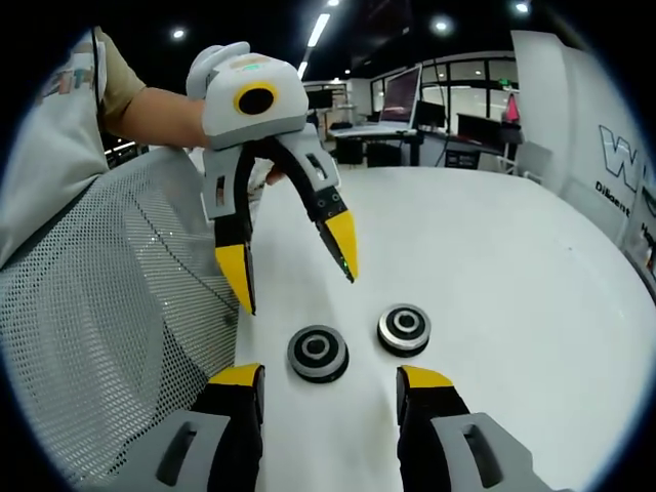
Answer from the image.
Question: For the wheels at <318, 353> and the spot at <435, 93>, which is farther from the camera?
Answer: That would be the spot at <435, 93>.

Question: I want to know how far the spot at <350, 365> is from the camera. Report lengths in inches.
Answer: Close to 5.9 in.

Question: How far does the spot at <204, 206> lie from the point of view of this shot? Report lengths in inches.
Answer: About 5.4 in.

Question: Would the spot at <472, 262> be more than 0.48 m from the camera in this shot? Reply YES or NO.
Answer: NO

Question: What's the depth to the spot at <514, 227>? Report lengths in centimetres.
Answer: That's 30.2 cm.

